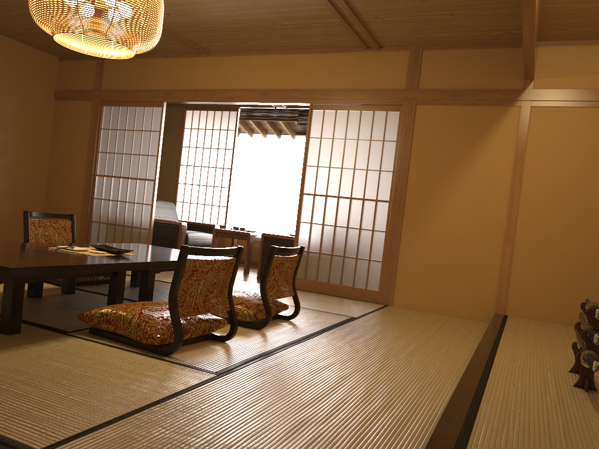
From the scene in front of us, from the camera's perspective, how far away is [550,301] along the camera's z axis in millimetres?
4441

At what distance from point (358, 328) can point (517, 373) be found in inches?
51.5

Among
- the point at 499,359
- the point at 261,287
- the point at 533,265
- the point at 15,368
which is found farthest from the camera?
the point at 533,265

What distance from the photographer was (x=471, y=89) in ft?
15.5

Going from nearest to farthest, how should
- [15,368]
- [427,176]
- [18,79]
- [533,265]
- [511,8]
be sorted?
[15,368]
[511,8]
[533,265]
[427,176]
[18,79]

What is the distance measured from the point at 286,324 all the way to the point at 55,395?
1.88m

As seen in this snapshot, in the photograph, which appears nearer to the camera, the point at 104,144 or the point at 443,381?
the point at 443,381

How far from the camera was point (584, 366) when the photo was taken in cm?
237

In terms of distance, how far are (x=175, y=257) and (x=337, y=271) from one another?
13.9 ft

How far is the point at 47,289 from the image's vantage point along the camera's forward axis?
3.86 meters

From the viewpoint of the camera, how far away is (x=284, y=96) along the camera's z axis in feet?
18.0

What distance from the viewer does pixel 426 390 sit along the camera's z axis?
2.43m

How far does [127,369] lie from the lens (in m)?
2.25

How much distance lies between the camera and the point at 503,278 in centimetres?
459

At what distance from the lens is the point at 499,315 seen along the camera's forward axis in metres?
4.49

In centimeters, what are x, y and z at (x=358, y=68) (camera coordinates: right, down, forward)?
(59, -167, 518)

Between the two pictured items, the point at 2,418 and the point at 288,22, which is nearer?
the point at 2,418

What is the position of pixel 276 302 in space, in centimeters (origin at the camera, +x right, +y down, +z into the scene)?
(-16, 48, 368)

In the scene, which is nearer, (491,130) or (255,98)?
(491,130)

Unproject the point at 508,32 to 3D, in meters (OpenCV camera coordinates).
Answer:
(1.76, -1.71, 4.39)

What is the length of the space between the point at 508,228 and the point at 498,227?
9 cm

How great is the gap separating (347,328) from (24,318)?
80.8 inches

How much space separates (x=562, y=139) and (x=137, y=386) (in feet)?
13.1
